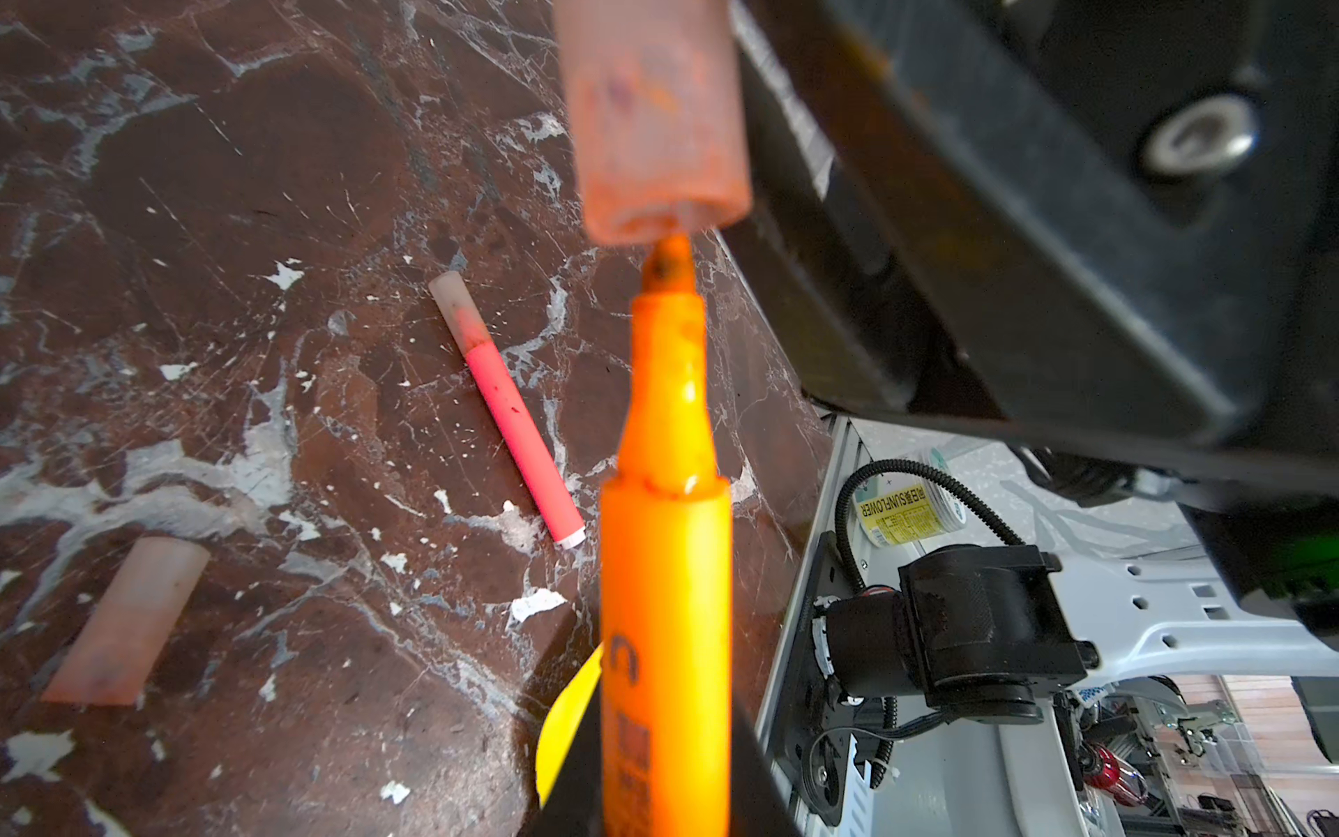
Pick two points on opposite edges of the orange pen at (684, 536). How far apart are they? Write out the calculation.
True size: about 1.4 cm
Edges: (600, 536), (731, 536)
Apparent size = 731 - 600 = 131 px
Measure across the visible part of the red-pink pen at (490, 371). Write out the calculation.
True size: about 13.4 cm
Edges: (442, 275), (576, 545)
Apparent size = sqrt((576 - 442)^2 + (545 - 275)^2) = 301 px
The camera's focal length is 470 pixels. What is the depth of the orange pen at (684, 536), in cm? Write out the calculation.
Depth = focal length * true size / apparent size = 470 * 1.4 / 131 = 5.0 cm
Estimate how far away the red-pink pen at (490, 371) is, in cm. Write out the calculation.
Depth = focal length * true size / apparent size = 470 * 13.4 / 301 = 20.9 cm
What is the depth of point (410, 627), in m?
0.169
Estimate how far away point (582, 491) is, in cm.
24.9
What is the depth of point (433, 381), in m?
0.209
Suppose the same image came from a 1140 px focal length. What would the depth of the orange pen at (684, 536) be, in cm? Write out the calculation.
Depth = focal length * true size / apparent size = 1140 * 1.4 / 131 = 12.2 cm
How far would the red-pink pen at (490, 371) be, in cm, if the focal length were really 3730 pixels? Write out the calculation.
Depth = focal length * true size / apparent size = 3730 * 13.4 / 301 = 166.1 cm
